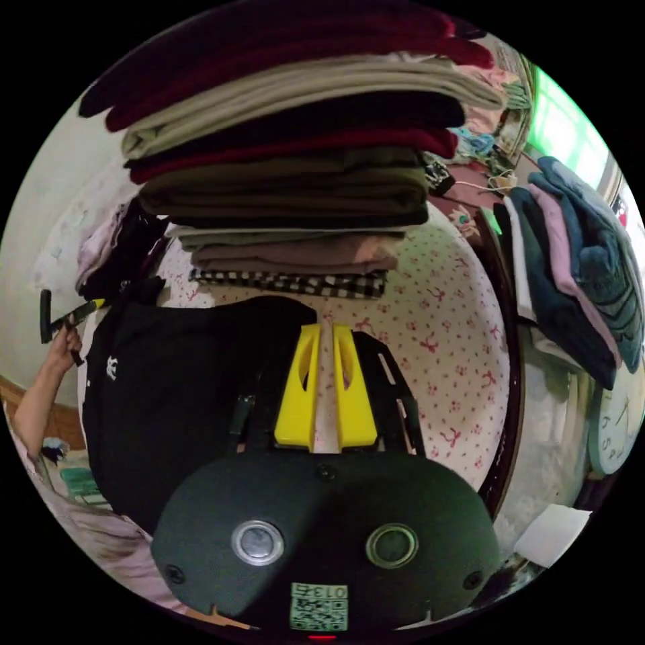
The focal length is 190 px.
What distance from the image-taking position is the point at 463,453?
230 mm

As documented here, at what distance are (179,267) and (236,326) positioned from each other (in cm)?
34.3

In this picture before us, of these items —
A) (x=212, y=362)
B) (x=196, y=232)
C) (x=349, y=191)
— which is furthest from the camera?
(x=212, y=362)

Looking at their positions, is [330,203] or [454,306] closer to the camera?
[330,203]

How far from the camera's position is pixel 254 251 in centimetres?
30.4

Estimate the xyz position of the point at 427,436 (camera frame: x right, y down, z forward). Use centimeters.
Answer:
(17.1, 17.9, 25.2)

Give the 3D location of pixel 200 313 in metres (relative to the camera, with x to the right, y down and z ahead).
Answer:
(-0.277, -0.031, 0.372)

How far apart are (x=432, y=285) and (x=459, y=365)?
171 mm

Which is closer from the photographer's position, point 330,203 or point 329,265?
point 330,203

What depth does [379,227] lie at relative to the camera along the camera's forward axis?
24.5 centimetres

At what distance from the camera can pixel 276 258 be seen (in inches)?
12.05

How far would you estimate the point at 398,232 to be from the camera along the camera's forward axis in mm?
281

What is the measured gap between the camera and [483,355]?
0.287 meters

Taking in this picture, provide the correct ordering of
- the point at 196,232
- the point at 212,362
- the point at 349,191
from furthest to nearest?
the point at 212,362 > the point at 196,232 > the point at 349,191

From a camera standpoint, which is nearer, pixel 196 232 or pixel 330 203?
pixel 330 203

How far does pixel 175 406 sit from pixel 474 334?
615 millimetres

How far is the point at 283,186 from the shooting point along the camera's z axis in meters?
0.183

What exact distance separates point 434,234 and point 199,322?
610mm

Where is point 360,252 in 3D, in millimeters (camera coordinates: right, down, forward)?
(57, -116, 275)

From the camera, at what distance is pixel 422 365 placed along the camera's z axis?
0.979ft

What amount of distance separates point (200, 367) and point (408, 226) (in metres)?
0.442

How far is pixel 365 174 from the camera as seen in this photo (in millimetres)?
169

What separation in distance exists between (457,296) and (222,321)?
0.495 m
